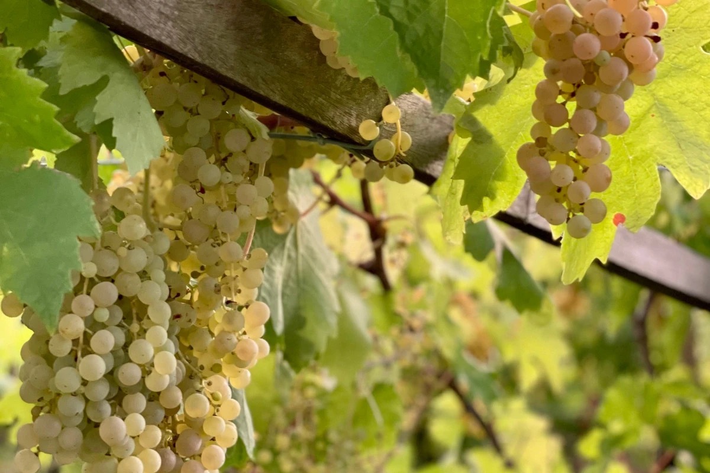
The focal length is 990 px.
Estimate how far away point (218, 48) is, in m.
0.497
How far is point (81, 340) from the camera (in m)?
0.468
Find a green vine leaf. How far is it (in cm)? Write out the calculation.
Pixel: (300, 280)
Edges: (293, 172), (305, 365)
Span in pixels = sqrt((305 - 293)**2 + (365 - 172)**2) = 193 px
True span ~ 13.7 cm
Depth = focal length * true span / span in pixels = 990 * 13.7 / 193 = 70.3 cm
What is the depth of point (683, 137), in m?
0.539
